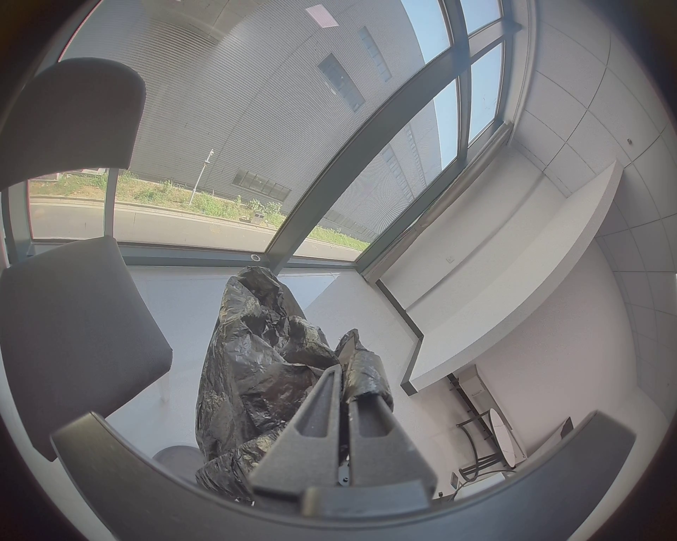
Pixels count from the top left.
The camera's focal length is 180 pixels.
Prompt: Work out how far the surface at (x=413, y=277) is from the camera's viewpoint. Use m.
Response: 2.48 metres

Prompt: Estimate how far from the lens the surface at (x=348, y=239) is. Use m.
Response: 1.94 metres

Prompt: How far away from the viewer does the surface at (x=434, y=416) sit in m?
Response: 1.31 metres

Prompt: the surface at (x=314, y=190) or the surface at (x=452, y=194) nearer to camera
Response: the surface at (x=314, y=190)

